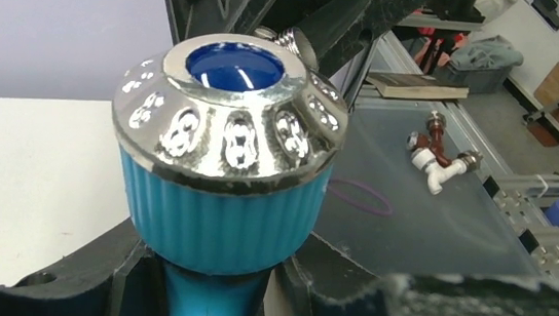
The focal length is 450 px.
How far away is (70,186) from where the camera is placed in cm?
65.0

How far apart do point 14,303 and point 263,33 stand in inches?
6.52

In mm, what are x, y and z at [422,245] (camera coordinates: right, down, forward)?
(220, 136, 719)

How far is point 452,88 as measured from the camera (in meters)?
1.016

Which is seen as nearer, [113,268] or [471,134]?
[113,268]

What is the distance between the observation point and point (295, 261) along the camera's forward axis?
3.41 inches

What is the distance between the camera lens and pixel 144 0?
0.730 meters

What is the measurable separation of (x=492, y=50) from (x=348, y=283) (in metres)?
2.749

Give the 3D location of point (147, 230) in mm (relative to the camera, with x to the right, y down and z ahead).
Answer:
(-25, 14, 83)

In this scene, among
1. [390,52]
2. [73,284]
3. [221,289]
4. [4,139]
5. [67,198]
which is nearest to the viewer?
[73,284]

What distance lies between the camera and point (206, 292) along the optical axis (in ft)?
0.305

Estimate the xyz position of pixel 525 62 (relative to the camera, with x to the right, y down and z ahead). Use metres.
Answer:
(1.330, -0.525, 2.527)

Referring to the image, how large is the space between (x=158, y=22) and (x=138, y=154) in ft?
2.475

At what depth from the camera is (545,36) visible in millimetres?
2422

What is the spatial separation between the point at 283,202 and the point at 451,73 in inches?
99.79

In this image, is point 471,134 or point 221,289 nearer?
point 221,289

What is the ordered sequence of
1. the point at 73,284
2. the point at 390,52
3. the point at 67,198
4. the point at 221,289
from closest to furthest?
1. the point at 73,284
2. the point at 221,289
3. the point at 67,198
4. the point at 390,52

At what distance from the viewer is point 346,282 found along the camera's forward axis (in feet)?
0.242

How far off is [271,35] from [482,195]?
74.5 cm

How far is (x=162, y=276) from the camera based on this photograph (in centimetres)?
9.5

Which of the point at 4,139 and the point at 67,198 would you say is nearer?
the point at 67,198

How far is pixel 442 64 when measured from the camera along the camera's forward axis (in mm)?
2394

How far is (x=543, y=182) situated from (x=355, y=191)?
353 millimetres
